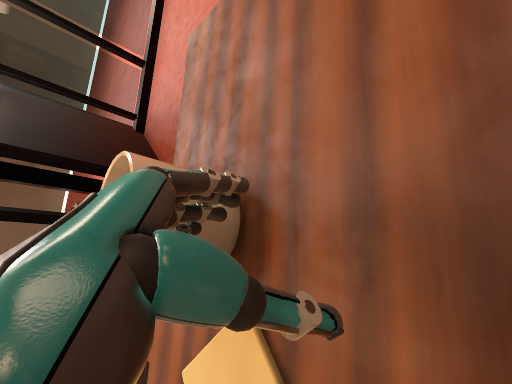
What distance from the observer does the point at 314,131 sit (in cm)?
19.3

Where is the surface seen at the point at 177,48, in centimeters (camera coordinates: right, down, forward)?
(-57.0, -104.1, 181.6)

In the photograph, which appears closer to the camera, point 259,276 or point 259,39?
point 259,276

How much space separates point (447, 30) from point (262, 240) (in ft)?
0.59

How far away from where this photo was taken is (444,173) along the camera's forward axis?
0.13 meters

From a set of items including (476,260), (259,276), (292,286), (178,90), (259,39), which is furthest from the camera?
(178,90)

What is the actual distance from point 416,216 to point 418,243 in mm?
14

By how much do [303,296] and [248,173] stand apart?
0.17 meters

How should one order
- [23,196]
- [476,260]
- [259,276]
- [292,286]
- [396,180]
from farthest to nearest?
[23,196]
[259,276]
[292,286]
[396,180]
[476,260]

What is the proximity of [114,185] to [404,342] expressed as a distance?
15.0cm

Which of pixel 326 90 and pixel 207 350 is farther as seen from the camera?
pixel 207 350

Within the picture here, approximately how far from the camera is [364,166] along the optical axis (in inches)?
6.25

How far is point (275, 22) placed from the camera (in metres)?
0.25

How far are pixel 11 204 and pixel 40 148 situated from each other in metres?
5.02

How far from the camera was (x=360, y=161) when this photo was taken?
6.35 inches

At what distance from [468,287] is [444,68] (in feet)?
0.37

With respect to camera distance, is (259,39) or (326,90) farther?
(259,39)

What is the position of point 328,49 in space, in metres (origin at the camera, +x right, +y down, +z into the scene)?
(0.057, -0.112, 0.198)

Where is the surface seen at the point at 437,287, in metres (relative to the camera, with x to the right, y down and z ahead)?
(0.088, 0.046, 0.121)

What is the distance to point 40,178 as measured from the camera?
5.039 feet

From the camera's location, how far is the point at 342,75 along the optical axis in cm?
18.4

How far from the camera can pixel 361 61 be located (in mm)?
174

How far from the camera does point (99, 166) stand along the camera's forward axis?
1201 mm
